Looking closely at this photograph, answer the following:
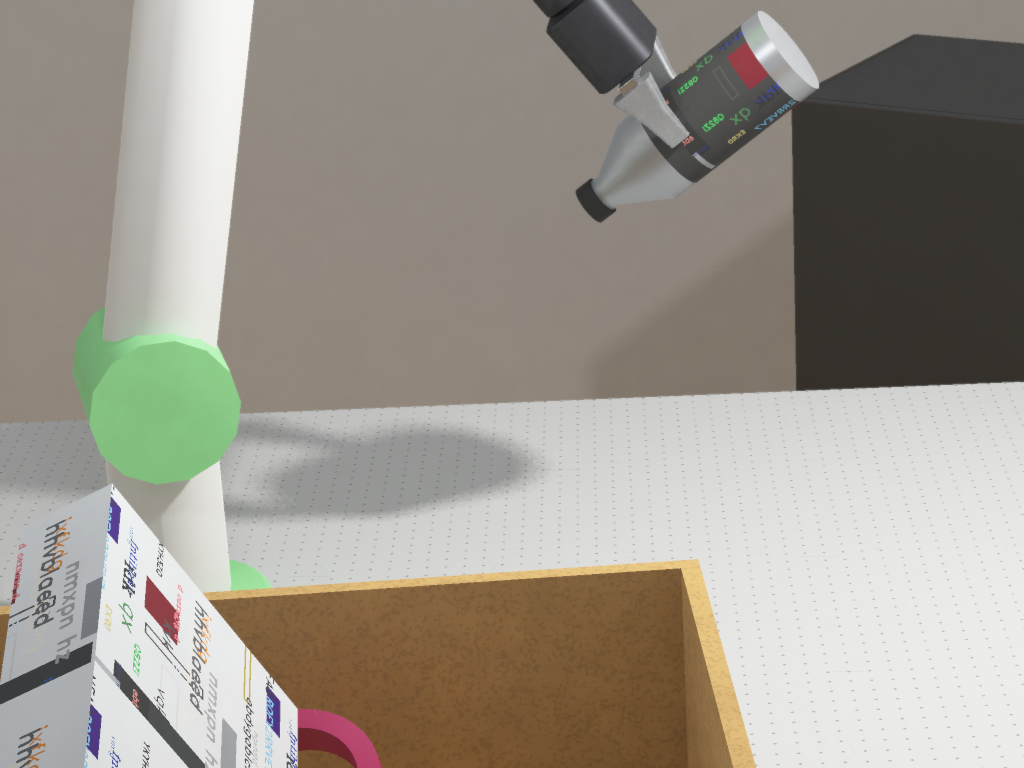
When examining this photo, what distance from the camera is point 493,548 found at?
82.09 inches

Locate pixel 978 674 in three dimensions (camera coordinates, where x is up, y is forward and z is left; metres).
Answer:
(-0.197, 1.845, -0.316)

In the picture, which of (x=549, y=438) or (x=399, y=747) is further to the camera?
(x=549, y=438)

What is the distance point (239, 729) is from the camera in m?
1.46

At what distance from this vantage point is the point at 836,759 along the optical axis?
1744 mm

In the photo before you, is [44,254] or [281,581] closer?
[281,581]

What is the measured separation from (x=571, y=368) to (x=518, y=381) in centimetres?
8.8

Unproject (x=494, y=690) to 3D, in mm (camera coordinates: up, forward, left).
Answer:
(-185, 1645, 11)

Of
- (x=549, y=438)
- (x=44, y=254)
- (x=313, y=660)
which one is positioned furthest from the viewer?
(x=44, y=254)

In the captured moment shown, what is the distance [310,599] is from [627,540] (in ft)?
1.68

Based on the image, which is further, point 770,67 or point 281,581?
point 281,581

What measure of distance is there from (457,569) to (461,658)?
16.39 inches

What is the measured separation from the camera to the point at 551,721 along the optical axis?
1654 mm

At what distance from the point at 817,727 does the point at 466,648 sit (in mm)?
281

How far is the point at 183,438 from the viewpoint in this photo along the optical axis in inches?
73.14

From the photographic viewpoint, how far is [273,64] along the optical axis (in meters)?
4.09

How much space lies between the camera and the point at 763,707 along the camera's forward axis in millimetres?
1816

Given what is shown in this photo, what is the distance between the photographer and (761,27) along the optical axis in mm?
1882

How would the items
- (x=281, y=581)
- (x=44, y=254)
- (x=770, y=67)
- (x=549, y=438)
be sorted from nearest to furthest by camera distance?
(x=770, y=67) → (x=281, y=581) → (x=549, y=438) → (x=44, y=254)

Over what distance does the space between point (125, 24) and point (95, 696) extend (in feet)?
9.24

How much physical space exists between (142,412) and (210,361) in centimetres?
5.8

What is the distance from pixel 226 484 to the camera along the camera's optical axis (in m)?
2.23

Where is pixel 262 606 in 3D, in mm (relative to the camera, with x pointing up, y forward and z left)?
(-132, 1618, 148)
